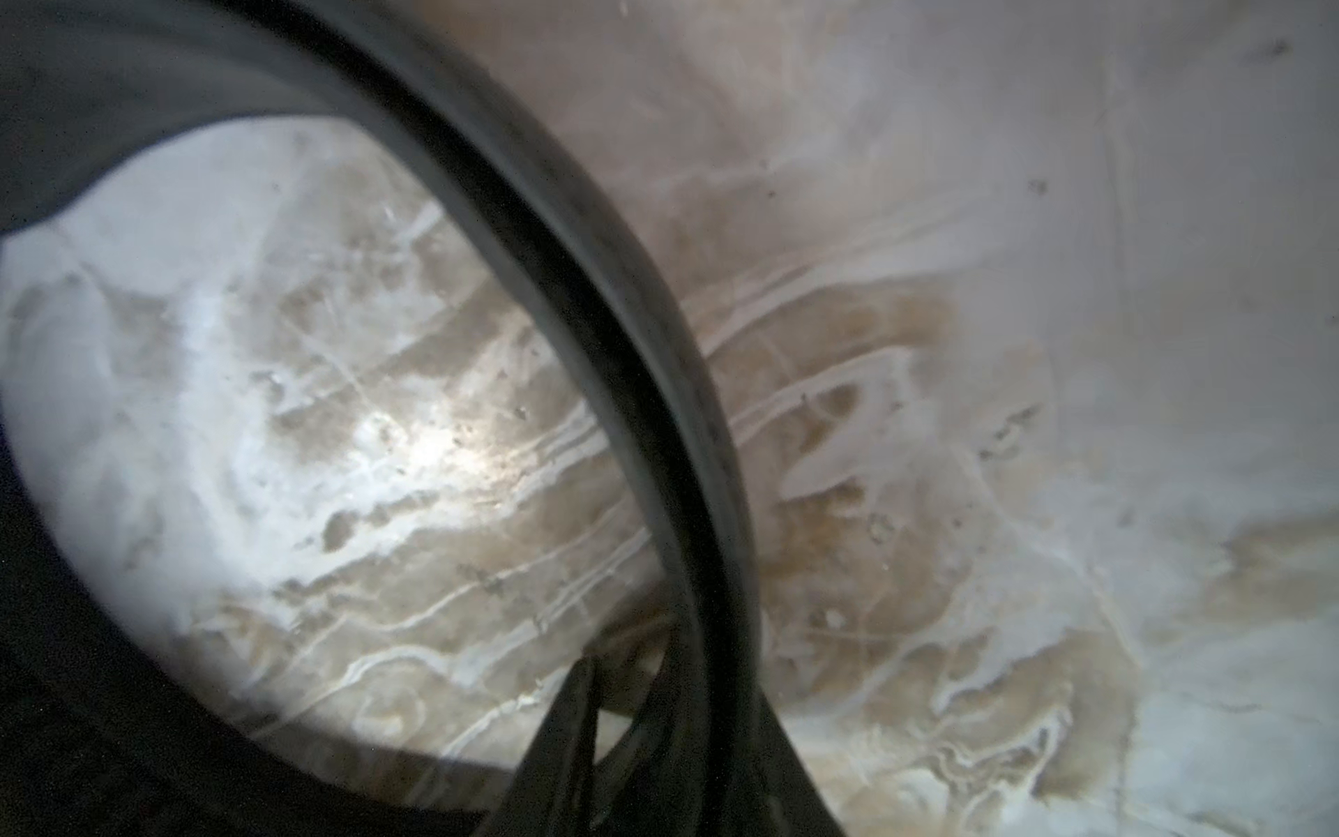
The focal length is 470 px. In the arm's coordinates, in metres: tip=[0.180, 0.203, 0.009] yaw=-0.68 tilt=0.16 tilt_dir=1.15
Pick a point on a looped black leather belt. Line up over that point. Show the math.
Looped black leather belt: at (123, 74)
Where the gripper would land: (662, 682)
Gap right in the image ≈ -0.075 m
Gap up in the image ≈ 0.099 m
Image right, in the arm's axes = (cos(yaw), sin(yaw)) = (cos(-0.68), sin(-0.68)) = (0.778, -0.629)
Image up, in the arm's axes = (-sin(yaw), cos(yaw)) = (0.629, 0.778)
Move = gap right · image right + gap up · image up = -0.075 · (0.778, -0.629) + 0.099 · (0.629, 0.778) = (0.004, 0.124) m
Goal = tip + move = (0.180, 0.203) + (0.004, 0.124) = (0.184, 0.327) m
Length of the move = √(0.004² + 0.124²) = 0.124 m
Already lined up (within 0.02 m)? 0.124 ≥ 0.02, so no
